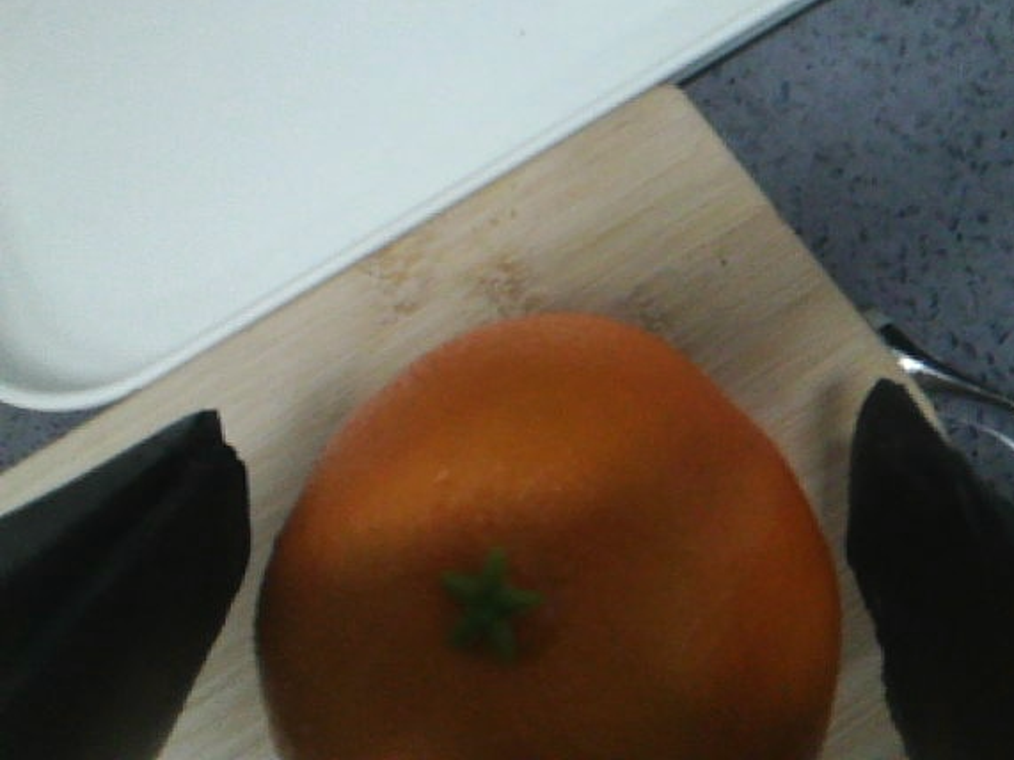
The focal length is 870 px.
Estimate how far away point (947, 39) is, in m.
0.18
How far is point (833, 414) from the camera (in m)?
0.15
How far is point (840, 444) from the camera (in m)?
0.15
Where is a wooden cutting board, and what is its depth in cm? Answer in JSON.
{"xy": [636, 222], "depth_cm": 16.3}
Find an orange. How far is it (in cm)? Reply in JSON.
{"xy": [554, 475], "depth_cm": 9.1}
